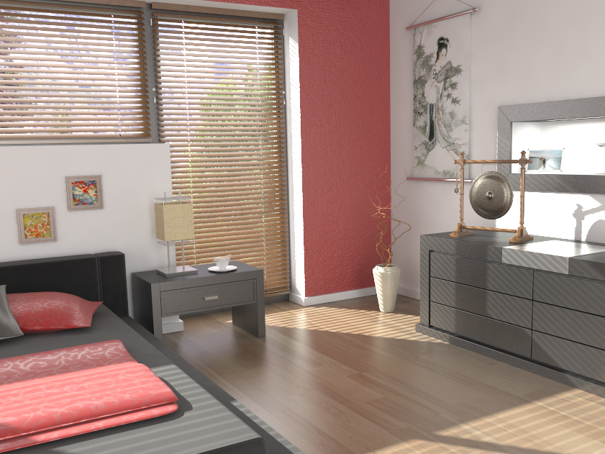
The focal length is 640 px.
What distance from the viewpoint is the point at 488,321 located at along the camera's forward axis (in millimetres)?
3449

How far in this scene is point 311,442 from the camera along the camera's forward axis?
2477 mm

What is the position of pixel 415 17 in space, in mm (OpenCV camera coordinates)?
(807, -1495, 4598)

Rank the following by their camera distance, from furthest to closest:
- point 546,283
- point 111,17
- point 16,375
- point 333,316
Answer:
point 333,316 > point 111,17 > point 546,283 > point 16,375

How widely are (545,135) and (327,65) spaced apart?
158 cm

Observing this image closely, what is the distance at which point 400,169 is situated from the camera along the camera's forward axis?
16.0 feet

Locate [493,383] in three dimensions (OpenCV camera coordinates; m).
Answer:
(0.92, 0.75, 3.06)

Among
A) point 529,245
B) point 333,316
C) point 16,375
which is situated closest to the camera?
point 16,375

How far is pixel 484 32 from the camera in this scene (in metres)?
4.05

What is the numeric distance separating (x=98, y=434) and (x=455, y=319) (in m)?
2.32

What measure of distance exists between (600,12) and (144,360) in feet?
9.37

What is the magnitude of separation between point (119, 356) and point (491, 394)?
1.66 m

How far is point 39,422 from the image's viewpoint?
1.88 meters

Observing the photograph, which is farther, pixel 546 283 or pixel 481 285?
pixel 481 285

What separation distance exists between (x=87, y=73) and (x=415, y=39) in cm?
226

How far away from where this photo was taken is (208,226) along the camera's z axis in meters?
4.45

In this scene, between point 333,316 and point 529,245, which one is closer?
point 529,245

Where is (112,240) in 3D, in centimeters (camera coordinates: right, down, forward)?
(-115, 8, 385)

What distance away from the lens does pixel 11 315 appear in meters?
2.95

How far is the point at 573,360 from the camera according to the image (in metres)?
2.99

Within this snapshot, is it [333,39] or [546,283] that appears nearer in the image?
[546,283]

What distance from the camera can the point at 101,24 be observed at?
4.04 meters

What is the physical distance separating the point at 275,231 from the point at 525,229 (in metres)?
1.84
